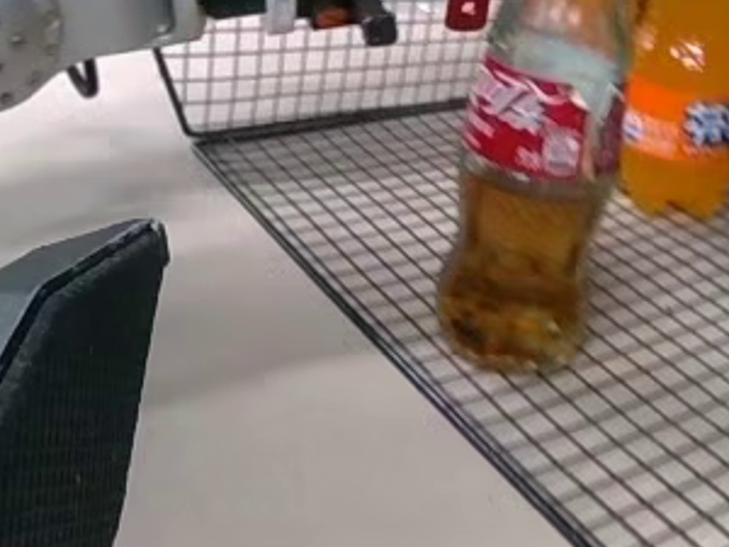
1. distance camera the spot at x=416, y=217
16.7 inches.
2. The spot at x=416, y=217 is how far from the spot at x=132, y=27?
5.9 inches.
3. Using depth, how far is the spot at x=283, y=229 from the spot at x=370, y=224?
1.5 inches.
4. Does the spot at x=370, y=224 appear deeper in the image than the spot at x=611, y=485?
Yes.
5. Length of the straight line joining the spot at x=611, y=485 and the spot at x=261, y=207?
7.7 inches.
